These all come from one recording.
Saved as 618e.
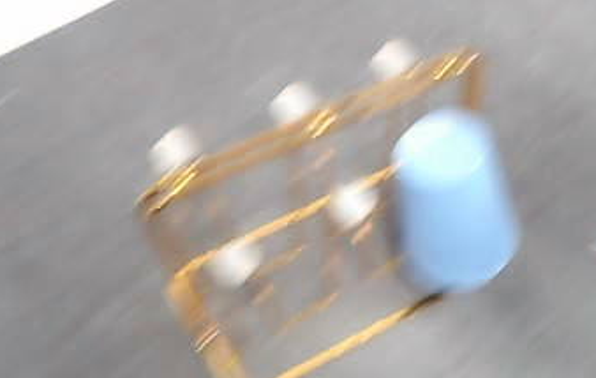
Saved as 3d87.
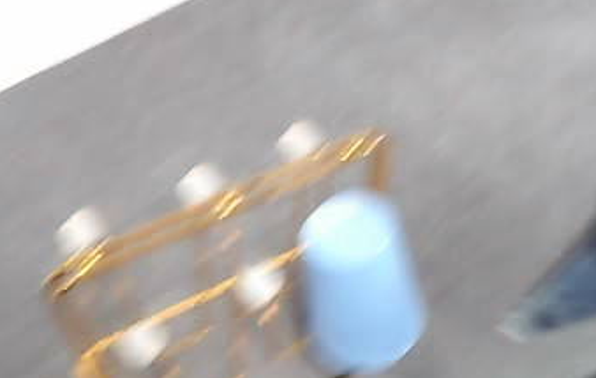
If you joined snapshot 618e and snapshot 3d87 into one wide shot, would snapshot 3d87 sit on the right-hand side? Yes
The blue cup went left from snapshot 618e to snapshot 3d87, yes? Yes
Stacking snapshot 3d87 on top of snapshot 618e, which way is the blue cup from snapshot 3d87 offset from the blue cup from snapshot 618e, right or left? Left
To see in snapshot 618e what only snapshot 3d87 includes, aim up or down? Up
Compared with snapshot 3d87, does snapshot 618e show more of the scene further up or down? Down
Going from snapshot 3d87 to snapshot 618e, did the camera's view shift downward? Yes
